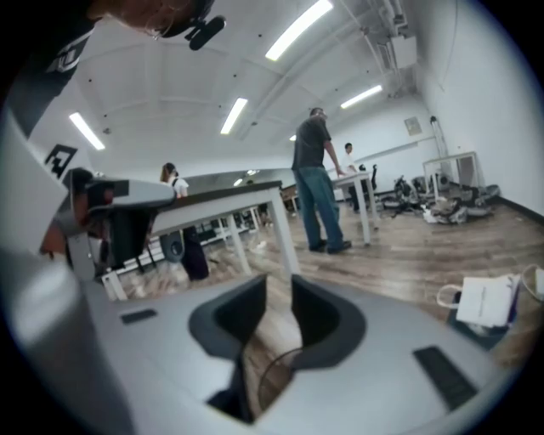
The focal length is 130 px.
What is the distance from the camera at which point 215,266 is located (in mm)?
1727

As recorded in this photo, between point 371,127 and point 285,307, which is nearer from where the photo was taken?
point 285,307

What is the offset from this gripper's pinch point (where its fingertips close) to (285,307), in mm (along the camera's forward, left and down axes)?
(604, -61, 555)

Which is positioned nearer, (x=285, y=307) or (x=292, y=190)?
(x=285, y=307)

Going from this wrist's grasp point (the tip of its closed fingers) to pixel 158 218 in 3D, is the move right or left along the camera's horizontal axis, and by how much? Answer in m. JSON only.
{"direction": "left", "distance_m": 0.329}

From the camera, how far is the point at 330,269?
3.223 ft

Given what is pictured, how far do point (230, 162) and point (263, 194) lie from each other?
4.188 meters

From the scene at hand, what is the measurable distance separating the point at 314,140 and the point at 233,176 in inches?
222.38

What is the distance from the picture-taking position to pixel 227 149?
3.980 metres

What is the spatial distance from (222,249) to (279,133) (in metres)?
4.666

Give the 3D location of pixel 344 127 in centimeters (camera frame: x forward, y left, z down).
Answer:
(384.5, -248.6, -314.5)

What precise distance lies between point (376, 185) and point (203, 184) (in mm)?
7688

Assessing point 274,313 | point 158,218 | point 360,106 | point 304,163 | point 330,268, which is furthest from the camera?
point 360,106

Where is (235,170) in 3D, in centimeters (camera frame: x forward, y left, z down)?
(410.9, 142.0, -147.3)

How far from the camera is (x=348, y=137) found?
12.712 feet

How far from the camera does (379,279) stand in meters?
0.658

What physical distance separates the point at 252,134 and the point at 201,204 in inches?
195.28

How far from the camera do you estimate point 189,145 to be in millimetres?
3229

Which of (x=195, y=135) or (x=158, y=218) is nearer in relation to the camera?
(x=158, y=218)

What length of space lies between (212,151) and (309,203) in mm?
3846

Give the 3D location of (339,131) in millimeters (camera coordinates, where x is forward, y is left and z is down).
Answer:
(4027, -2353, -3090)

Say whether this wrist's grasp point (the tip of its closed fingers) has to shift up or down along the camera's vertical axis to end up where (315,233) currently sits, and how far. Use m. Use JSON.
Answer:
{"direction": "down", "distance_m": 0.176}

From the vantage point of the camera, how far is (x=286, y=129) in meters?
4.414

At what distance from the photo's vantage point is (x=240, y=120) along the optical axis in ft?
11.178

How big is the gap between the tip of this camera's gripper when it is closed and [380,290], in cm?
87.9

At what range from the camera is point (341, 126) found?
12.819 feet

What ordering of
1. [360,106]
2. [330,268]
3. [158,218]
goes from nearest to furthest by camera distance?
[158,218]
[330,268]
[360,106]
